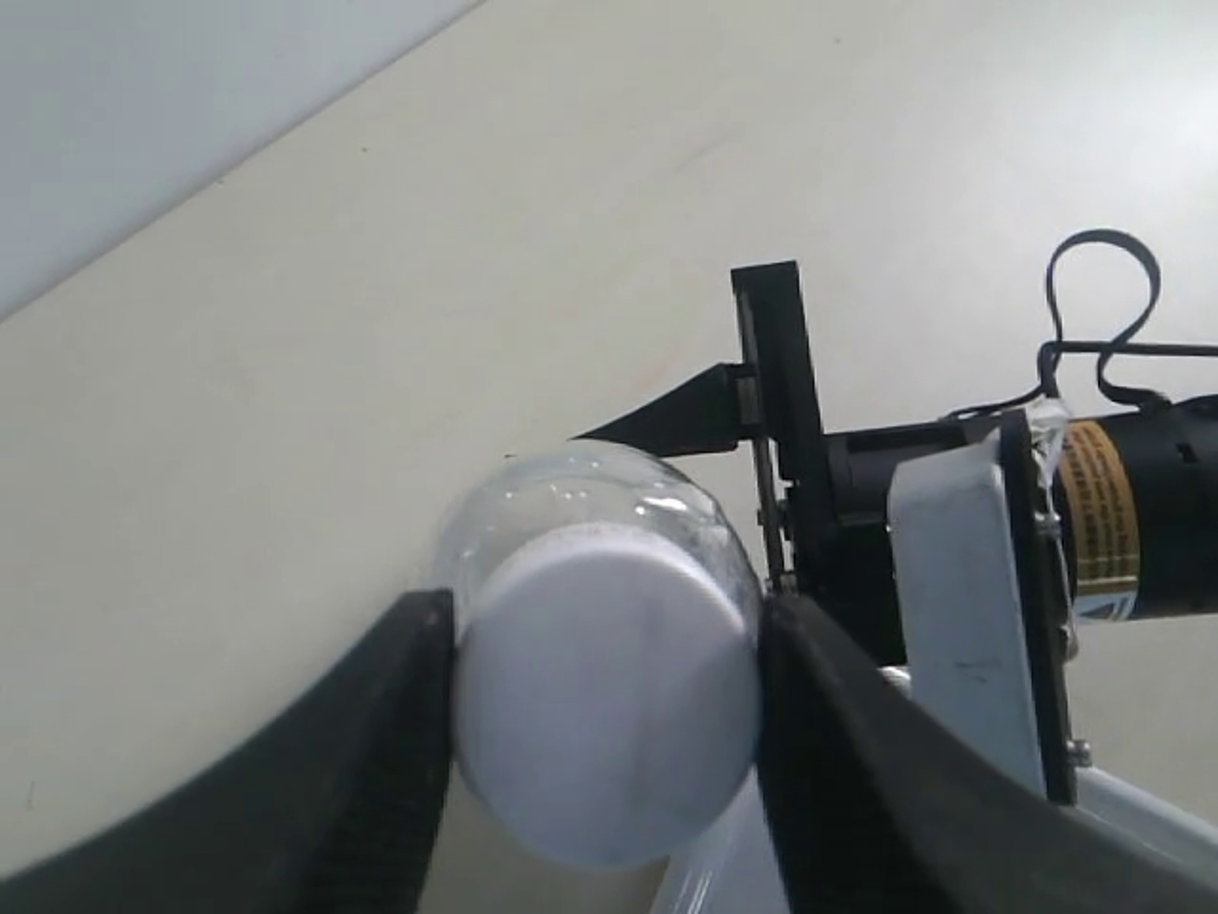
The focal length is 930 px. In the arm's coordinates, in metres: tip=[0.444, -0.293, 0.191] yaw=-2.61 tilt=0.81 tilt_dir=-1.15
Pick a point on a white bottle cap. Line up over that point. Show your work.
White bottle cap: at (661, 741)
Where the gripper would land: (533, 786)
Offset right in the image ≈ -0.001 m
Offset up in the image ≈ -0.013 m (as if seen from straight overhead; perspective puts the point's pixel above the landing spot)
Image right, in the arm's axes = (cos(yaw), sin(yaw)) = (cos(-2.61), sin(-2.61)) = (-0.862, -0.507)
Image up, in the arm's axes = (-sin(yaw), cos(yaw)) = (0.507, -0.862)
Move = offset right · image right + offset up · image up = -0.001 · (-0.862, -0.507) + (-0.013) · (0.507, -0.862) = (-0.006, 0.012) m
New position = tip + move = (0.444, -0.293) + (-0.006, 0.012) = (0.438, -0.281) m
Distance to move = √((-0.006)² + 0.012²) = 0.013 m
Lined up before the move (within 0.02 m)? 0.013 < 0.02, so yes
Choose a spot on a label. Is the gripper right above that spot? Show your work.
Label: at (1106, 543)
Where the gripper would land: (533, 786)
Offset right in the image ≈ 0.132 m
Offset up in the image ≈ 0.050 m
Image right, in the arm's axes = (cos(yaw), sin(yaw)) = (cos(-2.61), sin(-2.61)) = (-0.862, -0.507)
Image up, in the arm's axes = (-sin(yaw), cos(yaw)) = (0.507, -0.862)
Move = offset right · image right + offset up · image up = 0.132 · (-0.862, -0.507) + 0.050 · (0.507, -0.862) = (-0.088, -0.110) m
New position = tip + move = (0.444, -0.293) + (-0.088, -0.110) = (0.356, -0.403) m
Distance to move = √((-0.088)² + (-0.110)²) = 0.141 m
Lined up (within 0.02 m)? 0.141 ≥ 0.02, so no
